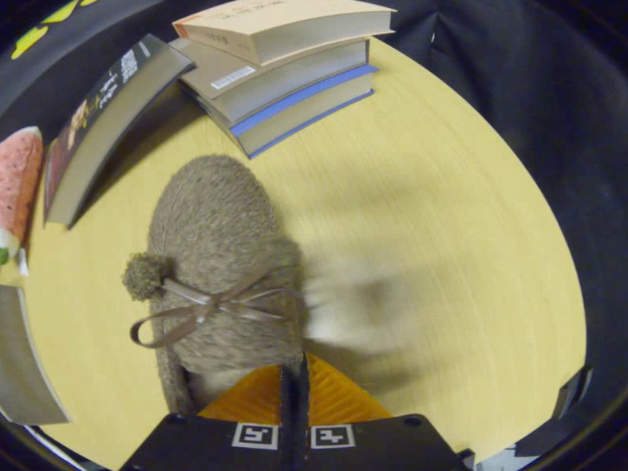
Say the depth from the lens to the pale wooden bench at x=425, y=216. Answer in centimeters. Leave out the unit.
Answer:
19.0
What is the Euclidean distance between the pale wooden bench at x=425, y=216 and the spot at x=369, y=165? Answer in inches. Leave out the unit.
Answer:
2.7
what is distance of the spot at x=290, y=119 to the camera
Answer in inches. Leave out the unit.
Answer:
8.1
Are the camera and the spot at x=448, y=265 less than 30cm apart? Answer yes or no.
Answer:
yes
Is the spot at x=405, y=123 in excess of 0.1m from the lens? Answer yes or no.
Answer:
yes
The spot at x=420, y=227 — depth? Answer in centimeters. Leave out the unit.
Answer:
18.8
